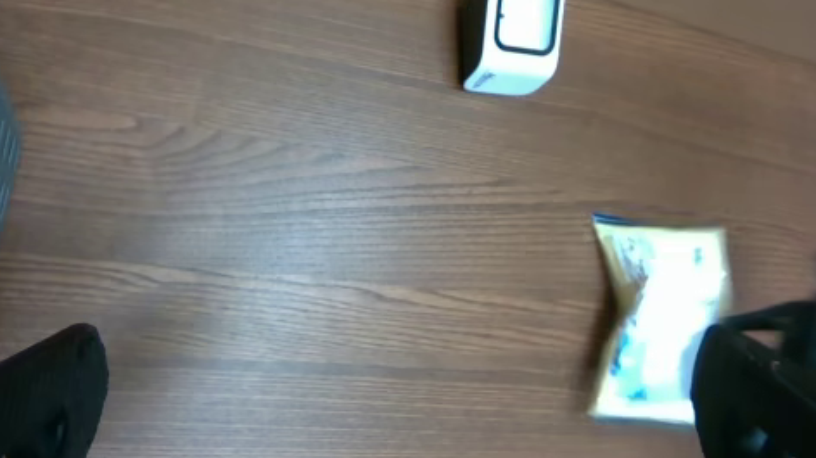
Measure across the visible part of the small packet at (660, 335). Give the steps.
Actual size ~ 21.5 cm
Edges: (658, 420), (663, 226)
Size in the image = sqrt((663 - 658)**2 + (420 - 226)**2) = 194 px
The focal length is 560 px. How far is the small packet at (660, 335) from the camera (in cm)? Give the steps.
Depth = focal length * actual size / size in the image = 560 * 21.5 / 194 = 62.1 cm
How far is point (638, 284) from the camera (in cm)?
63.7
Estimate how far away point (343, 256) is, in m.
0.52
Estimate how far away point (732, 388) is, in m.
0.08
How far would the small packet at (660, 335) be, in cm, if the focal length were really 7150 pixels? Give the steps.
Depth = focal length * actual size / size in the image = 7150 * 21.5 / 194 = 792.4 cm
